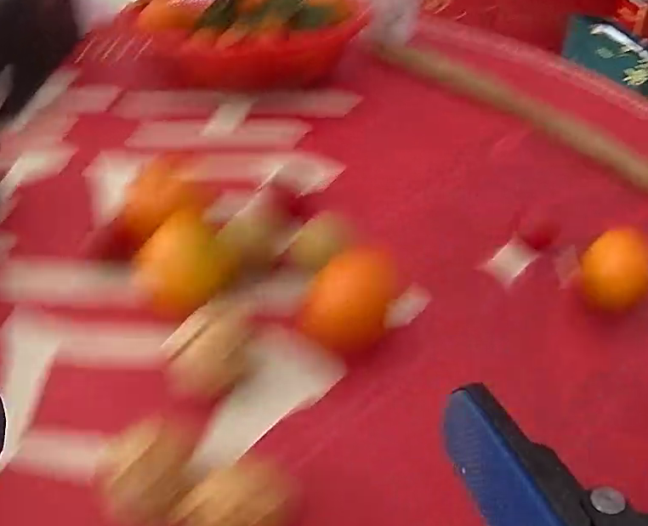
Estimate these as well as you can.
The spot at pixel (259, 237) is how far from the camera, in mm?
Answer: 203 mm
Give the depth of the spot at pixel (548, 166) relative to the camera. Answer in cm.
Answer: 29.4 cm
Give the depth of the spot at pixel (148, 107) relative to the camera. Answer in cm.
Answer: 30.9 cm
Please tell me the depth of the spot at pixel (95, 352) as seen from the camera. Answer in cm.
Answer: 18.2 cm
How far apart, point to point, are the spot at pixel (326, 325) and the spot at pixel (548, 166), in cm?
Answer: 19.8 cm
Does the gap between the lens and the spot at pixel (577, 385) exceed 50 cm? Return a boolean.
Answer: false
